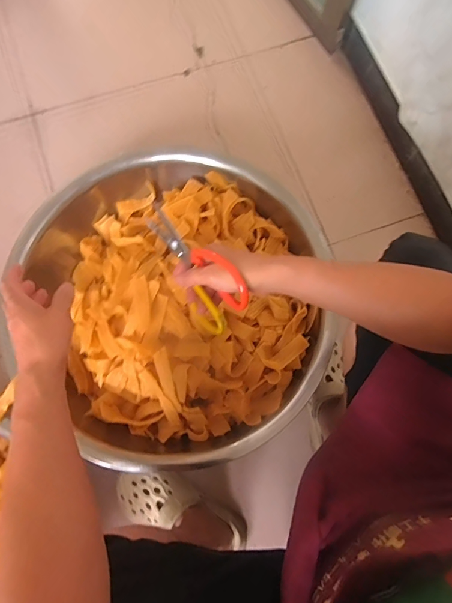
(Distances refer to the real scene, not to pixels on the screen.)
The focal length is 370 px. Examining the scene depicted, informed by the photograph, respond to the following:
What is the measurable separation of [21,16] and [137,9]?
1.090 ft

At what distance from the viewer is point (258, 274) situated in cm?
43.8

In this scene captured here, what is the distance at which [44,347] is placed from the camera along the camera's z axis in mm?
391

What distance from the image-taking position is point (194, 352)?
25.95 inches

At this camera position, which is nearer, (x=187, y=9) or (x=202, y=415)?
(x=202, y=415)

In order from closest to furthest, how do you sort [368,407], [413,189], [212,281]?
[212,281]
[368,407]
[413,189]

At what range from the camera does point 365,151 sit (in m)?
0.927

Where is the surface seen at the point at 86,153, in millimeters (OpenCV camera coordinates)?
(-354, -377, 955)

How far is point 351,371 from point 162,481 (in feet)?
1.393

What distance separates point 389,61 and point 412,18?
0.463ft

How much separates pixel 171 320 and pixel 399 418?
381 mm

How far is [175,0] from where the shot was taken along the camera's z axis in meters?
1.077

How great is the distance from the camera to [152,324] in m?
0.643

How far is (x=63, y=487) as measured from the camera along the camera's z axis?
33.5cm

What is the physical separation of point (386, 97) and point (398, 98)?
4.3 centimetres

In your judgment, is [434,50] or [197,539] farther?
[434,50]

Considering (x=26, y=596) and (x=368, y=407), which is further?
(x=368, y=407)

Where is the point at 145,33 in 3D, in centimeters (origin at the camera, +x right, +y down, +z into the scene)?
(-22.9, -76.4, 106.6)

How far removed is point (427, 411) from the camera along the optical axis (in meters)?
0.471

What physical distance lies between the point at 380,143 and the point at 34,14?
3.454ft

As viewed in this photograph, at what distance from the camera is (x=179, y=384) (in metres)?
0.664

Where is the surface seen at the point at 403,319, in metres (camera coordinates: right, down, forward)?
(0.192, 0.020, 0.396)

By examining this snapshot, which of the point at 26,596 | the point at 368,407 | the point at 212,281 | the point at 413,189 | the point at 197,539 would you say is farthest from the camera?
the point at 413,189
